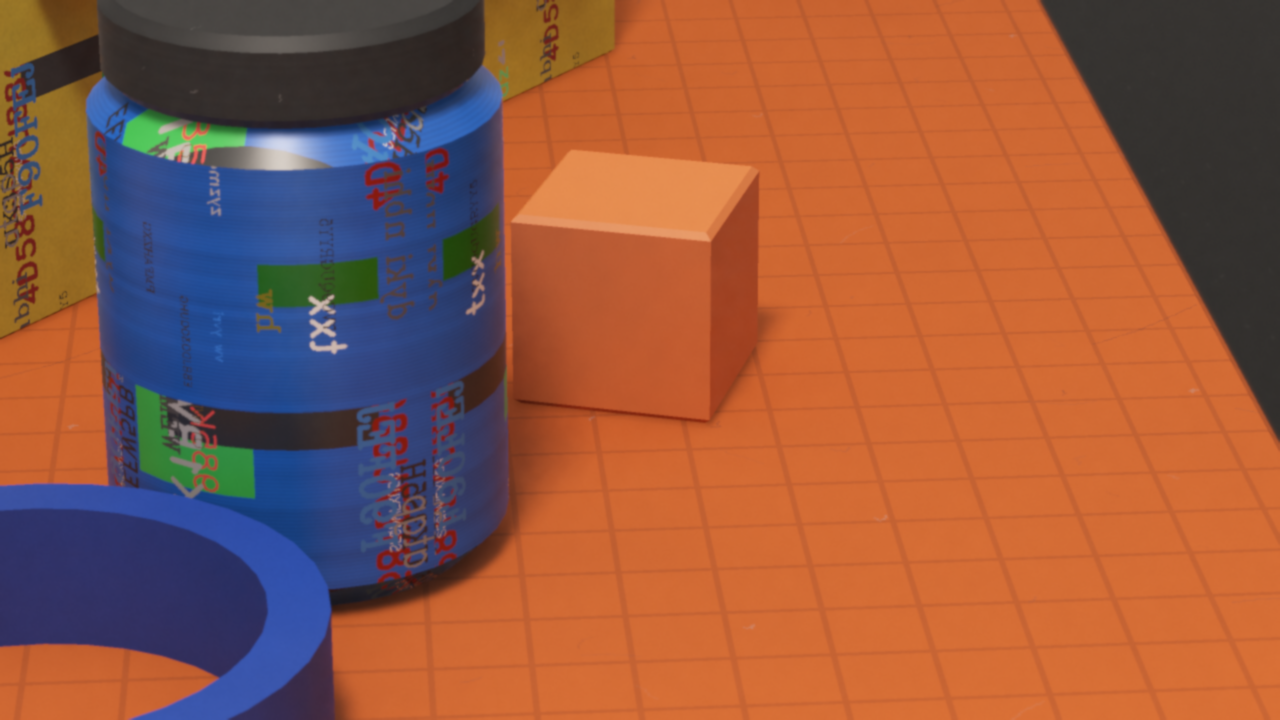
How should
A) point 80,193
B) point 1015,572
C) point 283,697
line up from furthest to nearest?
point 80,193 > point 1015,572 > point 283,697

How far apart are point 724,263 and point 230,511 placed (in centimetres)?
12.5

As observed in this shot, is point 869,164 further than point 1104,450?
Yes

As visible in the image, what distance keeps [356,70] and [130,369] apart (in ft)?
0.216

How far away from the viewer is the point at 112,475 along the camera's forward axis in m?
0.654

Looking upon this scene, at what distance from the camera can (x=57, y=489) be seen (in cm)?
63.1

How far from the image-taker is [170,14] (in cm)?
61.6

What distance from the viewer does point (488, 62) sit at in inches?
33.94

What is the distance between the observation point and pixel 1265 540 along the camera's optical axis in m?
0.669

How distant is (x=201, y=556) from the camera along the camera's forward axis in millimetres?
618

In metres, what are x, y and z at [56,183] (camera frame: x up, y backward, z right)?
(0.033, -0.751, -0.110)

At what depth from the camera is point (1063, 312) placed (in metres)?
0.761

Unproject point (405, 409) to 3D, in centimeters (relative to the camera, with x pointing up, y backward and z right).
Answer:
(-0.8, -63.2, -3.7)

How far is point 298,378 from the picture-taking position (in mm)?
624

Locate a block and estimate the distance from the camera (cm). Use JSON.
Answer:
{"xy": [635, 285], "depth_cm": 70.5}

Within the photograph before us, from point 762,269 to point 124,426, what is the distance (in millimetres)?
177

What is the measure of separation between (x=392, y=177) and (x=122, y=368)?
0.193ft

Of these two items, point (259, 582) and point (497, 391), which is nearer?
point (259, 582)
